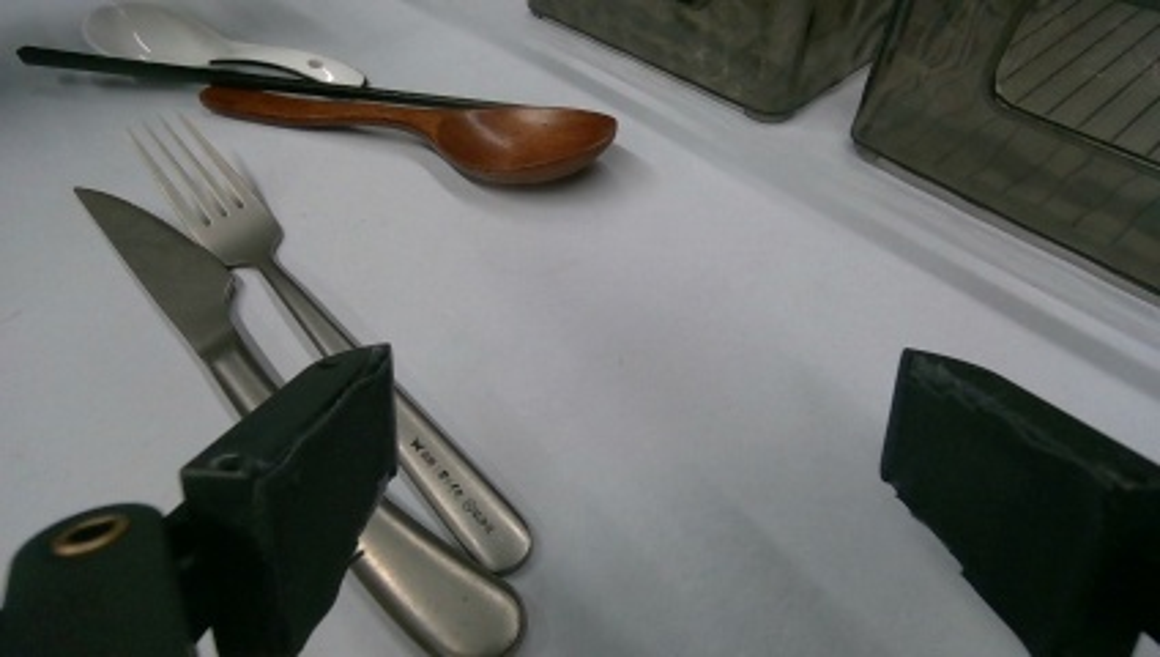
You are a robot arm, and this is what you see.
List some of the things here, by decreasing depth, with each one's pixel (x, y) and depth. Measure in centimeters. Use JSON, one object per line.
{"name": "white spoon", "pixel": [146, 31], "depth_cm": 26.7}
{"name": "silver metal fork", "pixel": [222, 212], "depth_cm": 20.4}
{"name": "brown wooden spoon", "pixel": [507, 143], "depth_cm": 19.6}
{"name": "transparent gray plastic bin", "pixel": [1016, 201], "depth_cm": 16.7}
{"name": "silver metal knife", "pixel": [447, 603], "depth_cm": 11.6}

